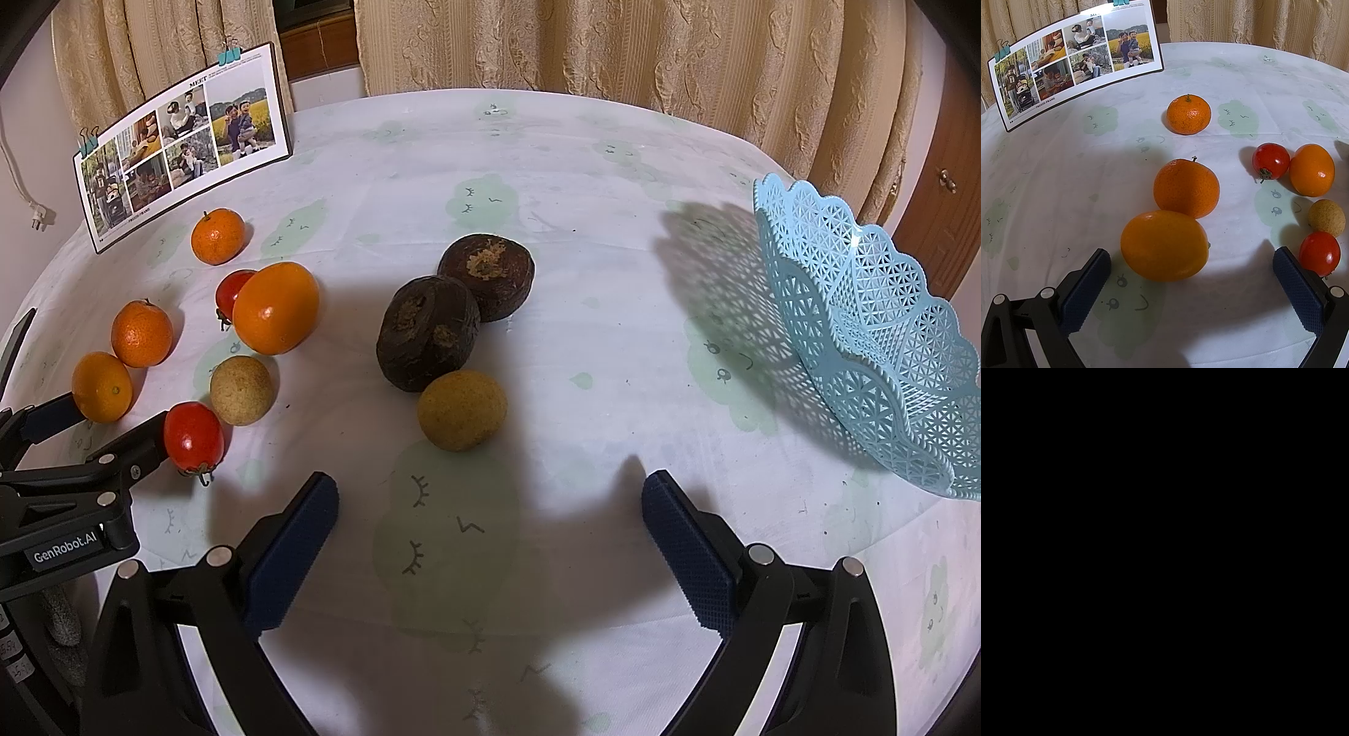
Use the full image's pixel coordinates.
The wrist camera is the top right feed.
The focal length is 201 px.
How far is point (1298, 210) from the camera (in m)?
0.13
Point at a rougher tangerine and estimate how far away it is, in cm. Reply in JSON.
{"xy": [1187, 188], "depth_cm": 10.7}
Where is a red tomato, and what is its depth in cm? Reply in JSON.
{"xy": [1319, 253], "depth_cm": 9.1}
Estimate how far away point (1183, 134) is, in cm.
18.0
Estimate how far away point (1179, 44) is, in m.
0.32
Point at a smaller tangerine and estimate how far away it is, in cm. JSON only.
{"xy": [1188, 115], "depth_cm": 16.1}
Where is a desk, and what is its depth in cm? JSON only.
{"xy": [1095, 180], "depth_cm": 15.1}
